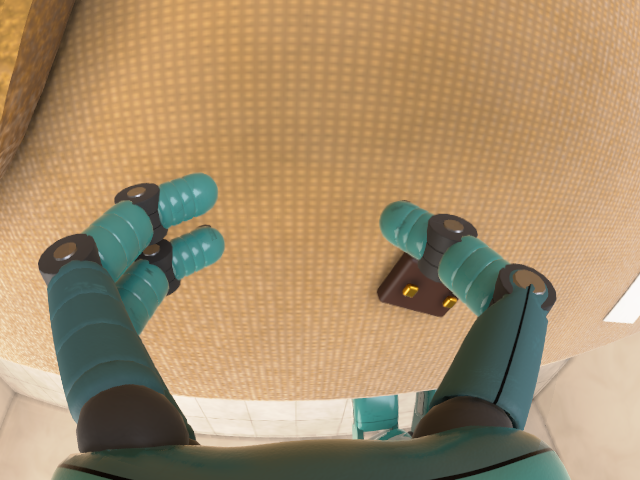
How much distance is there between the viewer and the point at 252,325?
202 mm

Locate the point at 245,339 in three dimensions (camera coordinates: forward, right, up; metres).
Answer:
(0.210, -0.052, -0.069)

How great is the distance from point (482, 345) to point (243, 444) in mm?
2626

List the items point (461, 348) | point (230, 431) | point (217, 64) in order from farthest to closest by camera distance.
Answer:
point (230, 431)
point (217, 64)
point (461, 348)

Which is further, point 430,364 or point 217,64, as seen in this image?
point 430,364

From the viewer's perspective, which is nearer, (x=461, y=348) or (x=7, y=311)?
(x=461, y=348)

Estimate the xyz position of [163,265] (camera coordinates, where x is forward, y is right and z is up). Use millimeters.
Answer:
(102, -54, -9)

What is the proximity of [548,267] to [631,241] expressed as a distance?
11.5 centimetres

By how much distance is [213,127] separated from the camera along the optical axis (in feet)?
0.42

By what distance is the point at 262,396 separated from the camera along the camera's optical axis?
0.853ft

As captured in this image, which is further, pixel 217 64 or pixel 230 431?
pixel 230 431

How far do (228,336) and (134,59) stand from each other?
17.7cm

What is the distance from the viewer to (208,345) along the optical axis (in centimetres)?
21.3

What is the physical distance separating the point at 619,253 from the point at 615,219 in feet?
0.17

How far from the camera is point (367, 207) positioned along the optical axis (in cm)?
15.8

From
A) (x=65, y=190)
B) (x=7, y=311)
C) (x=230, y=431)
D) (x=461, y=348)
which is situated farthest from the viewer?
(x=230, y=431)

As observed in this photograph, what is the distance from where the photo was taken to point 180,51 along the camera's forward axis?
0.11 meters

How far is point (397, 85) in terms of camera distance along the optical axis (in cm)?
12.4

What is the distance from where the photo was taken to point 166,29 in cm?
10.1

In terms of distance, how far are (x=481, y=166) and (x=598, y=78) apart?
0.10m

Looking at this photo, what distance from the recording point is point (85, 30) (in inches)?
3.66

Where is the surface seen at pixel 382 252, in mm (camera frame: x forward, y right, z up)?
(175, 35, -7)
